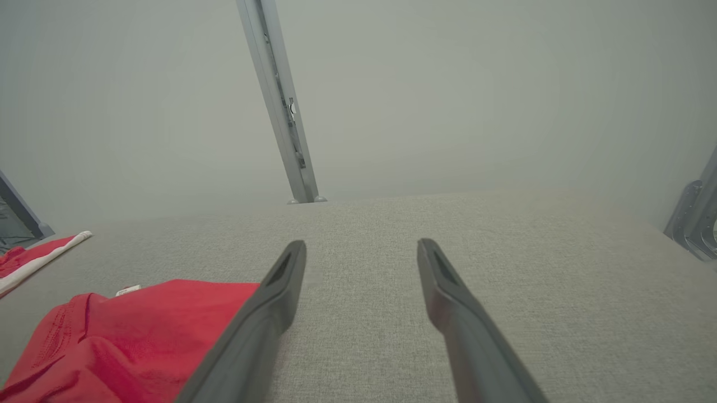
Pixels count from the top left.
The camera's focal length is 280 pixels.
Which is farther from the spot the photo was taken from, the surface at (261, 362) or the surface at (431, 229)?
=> surface at (431, 229)
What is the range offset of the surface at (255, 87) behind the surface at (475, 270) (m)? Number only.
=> 0.357
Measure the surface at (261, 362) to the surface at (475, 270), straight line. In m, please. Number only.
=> 0.253
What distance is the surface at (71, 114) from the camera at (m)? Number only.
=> 0.710
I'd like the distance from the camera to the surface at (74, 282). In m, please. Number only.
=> 0.345
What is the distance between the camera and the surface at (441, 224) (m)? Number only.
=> 0.358
